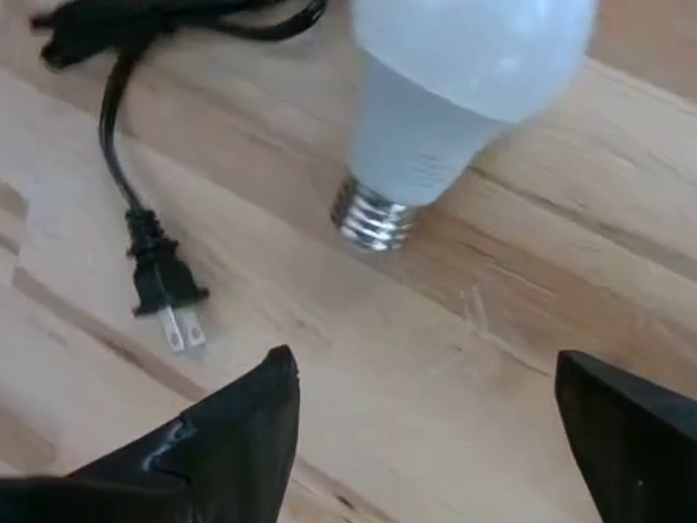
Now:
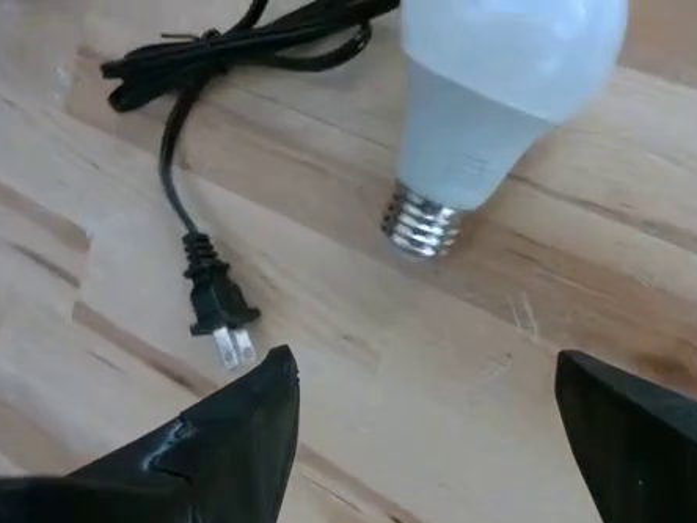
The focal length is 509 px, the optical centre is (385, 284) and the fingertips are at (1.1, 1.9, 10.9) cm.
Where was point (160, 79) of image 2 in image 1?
[97, 36]
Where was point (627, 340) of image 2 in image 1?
[573, 339]
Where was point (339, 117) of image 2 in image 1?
[292, 92]
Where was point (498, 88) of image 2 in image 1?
[450, 89]
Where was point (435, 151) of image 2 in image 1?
[387, 147]
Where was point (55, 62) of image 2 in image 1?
out of view
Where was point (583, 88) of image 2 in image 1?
[541, 90]
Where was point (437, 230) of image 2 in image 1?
[388, 225]
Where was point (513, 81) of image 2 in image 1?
[466, 82]
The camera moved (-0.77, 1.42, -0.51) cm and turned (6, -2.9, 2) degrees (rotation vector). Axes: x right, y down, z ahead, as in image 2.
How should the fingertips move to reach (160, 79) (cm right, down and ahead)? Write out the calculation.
In image 1: (97, 36)
Lens distortion: small
Without the rotation = (97, 36) rotated by (-6, 2.9, -2) degrees = (134, 113)
Parallax in y = 113 - 79 = 34 px
Pixels from centre = 113 - 284 = -171 px
Depth = (focal length * move down - pixels from centre * move ahead) / parallax = (509 * 1.42 - (-171) * (-0.51)) / 34 = (722.78 - 87.21) / 34 = 635.57 / 34 = 18.7 cm
Right of the camera = (x - centre x) * depth / focal length = (160 - 385) * 18.7 / 509 = -8.3 cm
Down from the camera = (y - centre y) * depth / focal length = (79 - 284) * 18.7 / 509 = -7.5 cm
From the fingertips = (right, down, depth) - fingertips = (-8.3, -7.5, 18.7) - (1.1, 1.9, 10.9) = (-9.4, -9.4, 7.8) cm
Between the fingers? no
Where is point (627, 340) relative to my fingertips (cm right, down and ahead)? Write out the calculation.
In image 1: (573, 339)
Lens distortion: small
Without the rotation = (573, 339) rotated by (-6, 2.9, -2) degrees = (609, 388)
Parallax in y = 388 - 340 = 48 px
Pixels from centre = 388 - 284 = 104 px
Depth = (focal length * move down - pixels from centre * move ahead) / parallax = (509 * 1.42 - 104 * (-0.51)) / 48 = (722.78 - (-53.04)) / 48 = 775.82 / 48 = 16.2 cm
Right of the camera = (x - centre x) * depth / focal length = (627 - 385) * 16.2 / 509 = 7.7 cm
Down from the camera = (y - centre y) * depth / focal length = (340 - 284) * 16.2 / 509 = 1.8 cm
From the fingertips = (right, down, depth) - fingertips = (7.7, 1.8, 16.2) - (1.1, 1.9, 10.9) = (6.6, -0.1, 5.3) cm
Between the fingers? no
